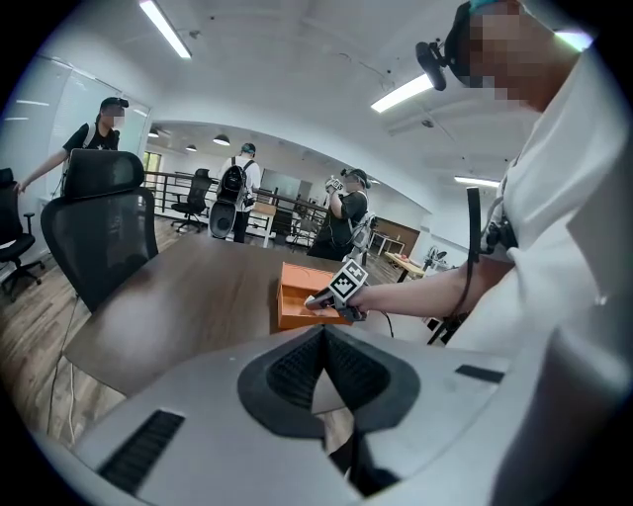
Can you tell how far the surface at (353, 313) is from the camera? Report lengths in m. about 0.386 m
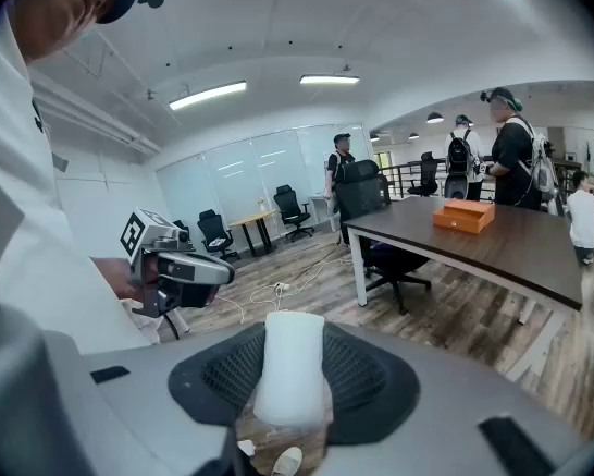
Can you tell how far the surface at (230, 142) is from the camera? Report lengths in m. about 3.178 m
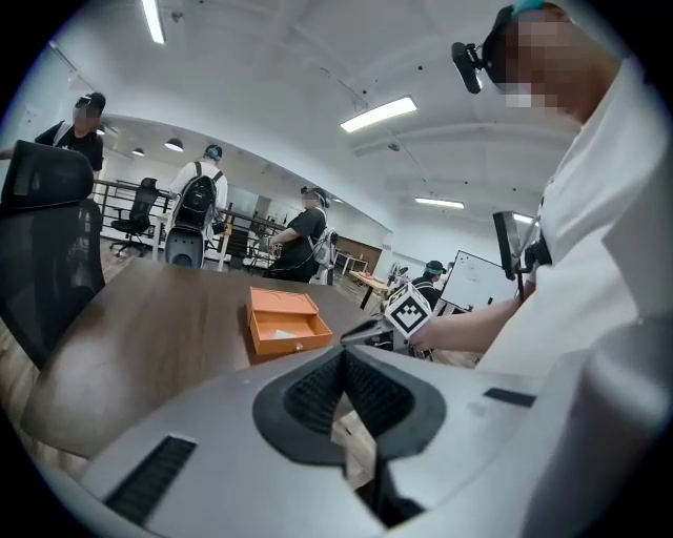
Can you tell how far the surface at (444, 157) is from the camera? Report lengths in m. about 2.451 m
